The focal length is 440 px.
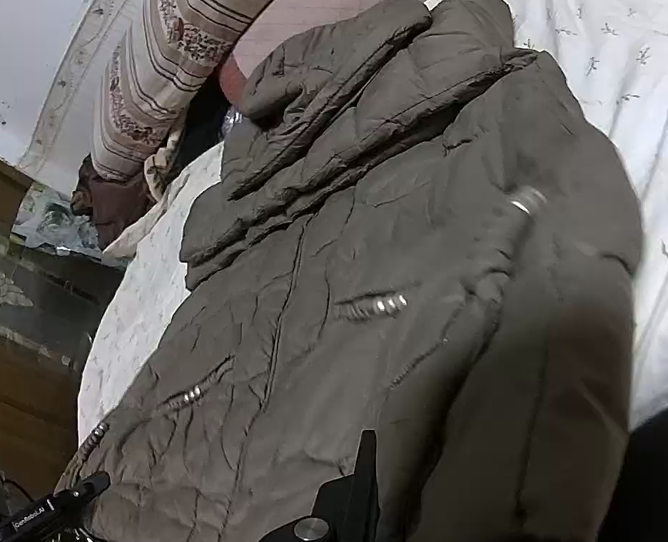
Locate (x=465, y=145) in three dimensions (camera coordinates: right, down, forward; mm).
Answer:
(85, -86, 277)

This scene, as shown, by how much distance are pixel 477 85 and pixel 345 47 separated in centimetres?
18.1

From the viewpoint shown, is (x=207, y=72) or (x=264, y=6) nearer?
(x=264, y=6)

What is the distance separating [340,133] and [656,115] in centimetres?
25.9

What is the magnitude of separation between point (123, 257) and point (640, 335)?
3.887 ft

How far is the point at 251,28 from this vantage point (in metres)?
0.79

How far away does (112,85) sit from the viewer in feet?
3.18

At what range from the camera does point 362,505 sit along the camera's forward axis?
0.273 ft

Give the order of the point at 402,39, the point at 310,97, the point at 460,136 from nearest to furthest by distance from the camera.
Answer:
1. the point at 460,136
2. the point at 402,39
3. the point at 310,97

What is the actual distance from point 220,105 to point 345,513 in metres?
1.04

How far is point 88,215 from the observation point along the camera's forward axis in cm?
126.8

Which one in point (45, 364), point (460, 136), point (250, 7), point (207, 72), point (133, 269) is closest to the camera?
point (460, 136)

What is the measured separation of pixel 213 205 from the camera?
53.5 cm

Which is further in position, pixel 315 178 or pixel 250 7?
pixel 250 7

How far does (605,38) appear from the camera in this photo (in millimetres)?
278

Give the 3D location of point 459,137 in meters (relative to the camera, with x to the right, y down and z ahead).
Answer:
(0.085, -0.097, 0.292)

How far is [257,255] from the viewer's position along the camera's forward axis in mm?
442

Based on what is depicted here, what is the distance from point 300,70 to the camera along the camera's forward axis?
0.45 meters

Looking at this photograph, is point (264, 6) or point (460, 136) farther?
point (264, 6)

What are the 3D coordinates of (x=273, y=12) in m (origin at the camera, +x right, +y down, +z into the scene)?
(-0.137, -0.509, 0.750)

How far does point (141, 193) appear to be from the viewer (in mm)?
1033

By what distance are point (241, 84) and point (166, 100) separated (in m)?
0.19

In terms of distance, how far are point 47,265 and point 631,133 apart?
1.60 meters
